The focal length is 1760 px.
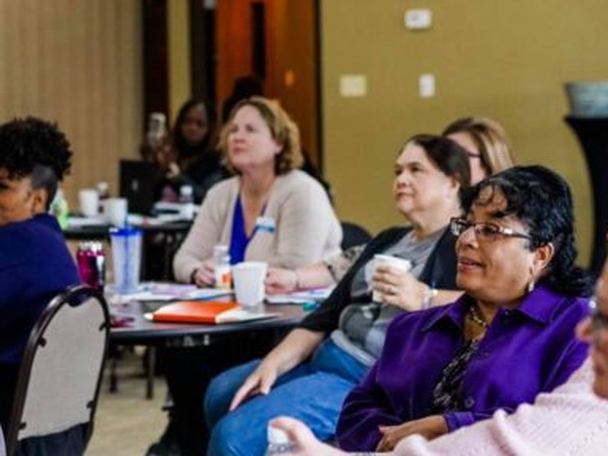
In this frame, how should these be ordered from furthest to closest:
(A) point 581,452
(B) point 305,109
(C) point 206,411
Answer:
(B) point 305,109 → (C) point 206,411 → (A) point 581,452

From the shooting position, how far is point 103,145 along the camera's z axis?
12.8 metres

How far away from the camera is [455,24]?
40.6 feet

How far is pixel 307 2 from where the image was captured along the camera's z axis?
51.4 ft

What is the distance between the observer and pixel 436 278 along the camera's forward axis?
14.4 feet

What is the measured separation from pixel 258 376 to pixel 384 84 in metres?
8.30

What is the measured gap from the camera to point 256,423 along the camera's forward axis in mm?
4208

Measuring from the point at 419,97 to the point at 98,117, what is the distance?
230cm

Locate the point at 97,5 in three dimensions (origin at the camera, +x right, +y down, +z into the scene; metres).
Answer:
(-1.48, -1.59, 12.65)

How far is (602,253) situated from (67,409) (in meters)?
7.94

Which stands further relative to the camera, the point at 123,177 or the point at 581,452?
the point at 123,177

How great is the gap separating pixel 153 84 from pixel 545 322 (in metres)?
10.4

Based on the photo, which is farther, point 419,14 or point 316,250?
point 419,14

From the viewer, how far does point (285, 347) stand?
4.46m

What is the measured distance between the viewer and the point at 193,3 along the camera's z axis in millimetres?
13118

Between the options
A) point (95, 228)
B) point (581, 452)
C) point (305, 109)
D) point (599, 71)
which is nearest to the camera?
point (581, 452)

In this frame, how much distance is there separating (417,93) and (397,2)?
25.8 inches

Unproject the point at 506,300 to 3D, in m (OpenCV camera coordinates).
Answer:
(0.35, 0.13, 3.04)

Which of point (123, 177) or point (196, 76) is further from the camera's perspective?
point (196, 76)

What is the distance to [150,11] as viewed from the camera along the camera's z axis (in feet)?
43.1

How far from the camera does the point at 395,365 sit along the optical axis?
10.5ft

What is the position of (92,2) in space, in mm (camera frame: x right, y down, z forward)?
(-1511, -1607, 12599)

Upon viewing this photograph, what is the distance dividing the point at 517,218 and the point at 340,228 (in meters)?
3.21
